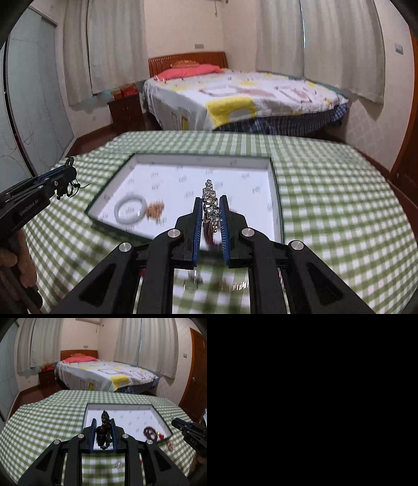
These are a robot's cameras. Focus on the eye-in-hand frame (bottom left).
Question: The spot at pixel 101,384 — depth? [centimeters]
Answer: Somewhere near 64.1 centimeters.

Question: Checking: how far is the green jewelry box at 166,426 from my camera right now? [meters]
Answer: 0.247 meters.

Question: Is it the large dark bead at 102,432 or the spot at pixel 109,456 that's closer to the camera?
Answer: It looks like the large dark bead at 102,432 is nearer.

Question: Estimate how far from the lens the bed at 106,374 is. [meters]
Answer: Roughly 0.639 meters from the viewpoint.

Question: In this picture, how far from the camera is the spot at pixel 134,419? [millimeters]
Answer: Roughly 322 millimeters.

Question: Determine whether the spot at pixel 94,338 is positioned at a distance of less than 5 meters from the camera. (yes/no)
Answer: Yes

